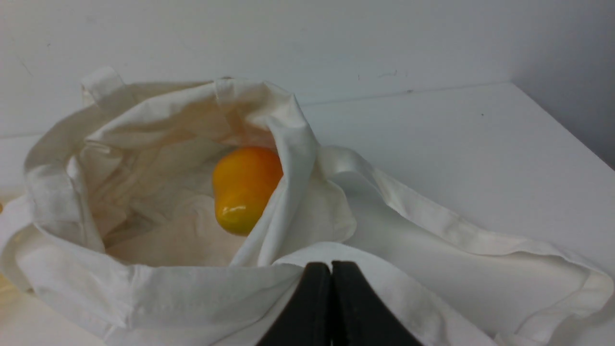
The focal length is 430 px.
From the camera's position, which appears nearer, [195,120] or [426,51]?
[195,120]

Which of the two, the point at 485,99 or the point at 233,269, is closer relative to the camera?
the point at 233,269

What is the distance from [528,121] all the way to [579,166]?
0.317 ft

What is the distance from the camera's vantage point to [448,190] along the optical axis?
1.352 feet

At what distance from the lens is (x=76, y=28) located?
47.6cm

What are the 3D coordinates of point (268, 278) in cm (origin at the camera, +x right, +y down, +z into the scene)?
(-2.5, 6.6, 28.1)

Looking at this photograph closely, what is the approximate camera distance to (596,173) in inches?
16.89

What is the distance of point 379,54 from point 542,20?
20.6cm

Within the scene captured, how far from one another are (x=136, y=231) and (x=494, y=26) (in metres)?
0.473

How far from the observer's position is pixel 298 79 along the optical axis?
553 millimetres

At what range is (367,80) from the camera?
566 millimetres

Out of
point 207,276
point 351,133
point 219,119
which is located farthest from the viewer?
point 351,133

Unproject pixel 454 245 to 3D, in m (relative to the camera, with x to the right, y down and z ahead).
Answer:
(0.119, 0.055, 0.353)

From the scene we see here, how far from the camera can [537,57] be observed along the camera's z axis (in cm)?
57.8

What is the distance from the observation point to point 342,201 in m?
0.353

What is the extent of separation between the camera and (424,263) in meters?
0.339

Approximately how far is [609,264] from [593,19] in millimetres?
370

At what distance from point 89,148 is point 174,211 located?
88mm

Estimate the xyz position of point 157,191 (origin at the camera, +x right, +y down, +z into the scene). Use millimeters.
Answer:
(-134, 12, 392)

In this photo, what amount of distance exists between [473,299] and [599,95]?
0.675 m

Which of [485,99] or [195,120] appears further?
[485,99]

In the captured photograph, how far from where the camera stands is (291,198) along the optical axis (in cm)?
29.8

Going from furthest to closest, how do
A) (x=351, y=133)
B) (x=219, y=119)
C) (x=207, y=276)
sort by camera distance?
(x=351, y=133)
(x=219, y=119)
(x=207, y=276)
